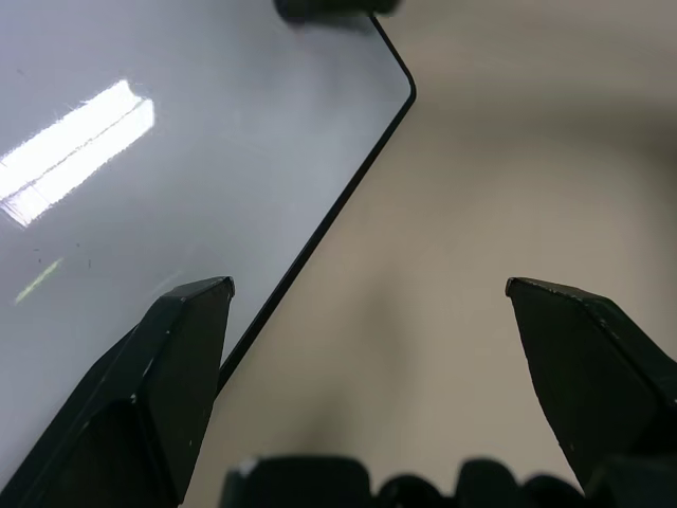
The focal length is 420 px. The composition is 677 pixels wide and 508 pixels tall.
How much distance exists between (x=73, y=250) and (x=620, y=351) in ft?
0.41

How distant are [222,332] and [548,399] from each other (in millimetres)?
72

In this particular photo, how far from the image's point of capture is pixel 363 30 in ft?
0.70

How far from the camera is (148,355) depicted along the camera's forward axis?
6.3 centimetres

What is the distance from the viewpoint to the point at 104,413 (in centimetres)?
5.6

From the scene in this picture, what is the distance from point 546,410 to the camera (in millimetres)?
85

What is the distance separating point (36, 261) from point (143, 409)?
0.07 m

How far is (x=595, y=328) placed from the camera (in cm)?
7.1

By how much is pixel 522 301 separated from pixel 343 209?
10.9cm

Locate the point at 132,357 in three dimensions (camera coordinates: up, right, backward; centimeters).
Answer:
(-1.6, -3.1, -6.3)

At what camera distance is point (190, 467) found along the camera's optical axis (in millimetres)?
73

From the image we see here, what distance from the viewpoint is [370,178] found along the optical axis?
0.21 meters

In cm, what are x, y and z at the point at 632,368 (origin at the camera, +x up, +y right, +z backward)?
(-1.7, 4.5, -6.3)

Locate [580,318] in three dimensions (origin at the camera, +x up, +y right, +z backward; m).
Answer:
(-0.011, 0.044, -0.075)

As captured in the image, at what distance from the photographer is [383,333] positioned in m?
0.16

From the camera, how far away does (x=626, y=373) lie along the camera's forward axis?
6.4 cm

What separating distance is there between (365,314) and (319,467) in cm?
11.0
